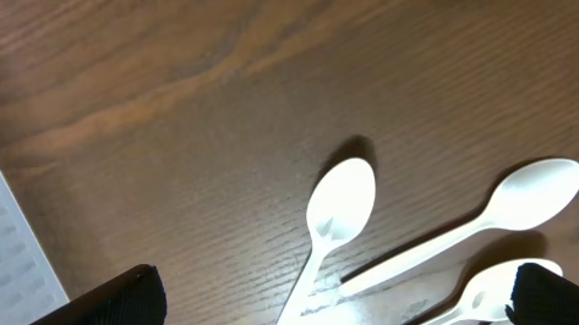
gap between jaw tips and the white spoon at (343, 194) (m)? Just the number.

0.149

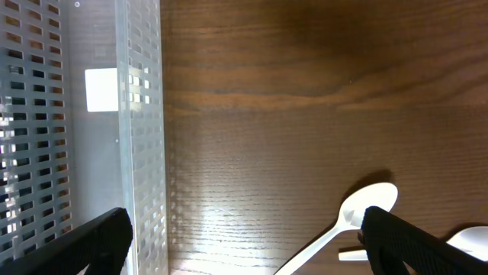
gap between jaw tips and the white spoon at (378, 195) (m)? Just the number.

0.199

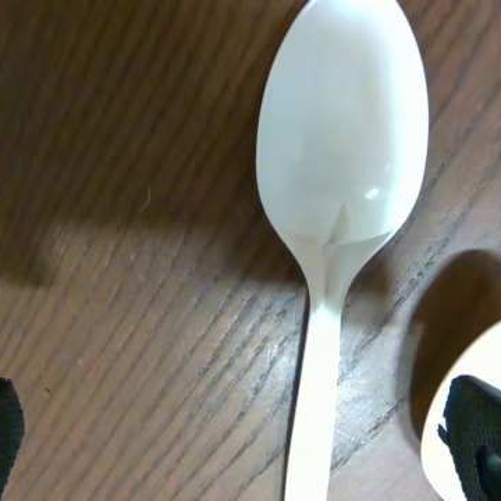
gap between jaw tips and the white spoon at (344, 116) (m)? Just the number.

0.070

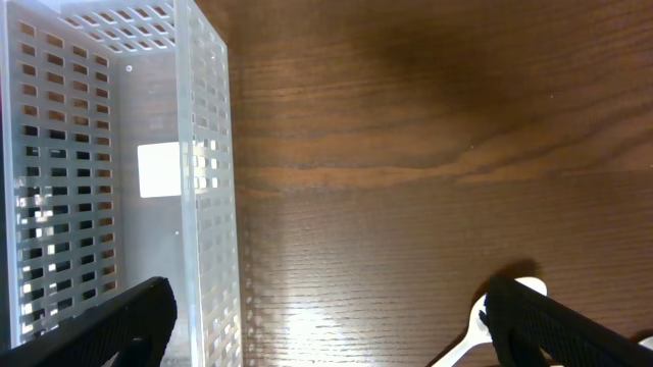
gap between jaw tips and the white spoon at (476, 336) (m)? Just the number.

0.212

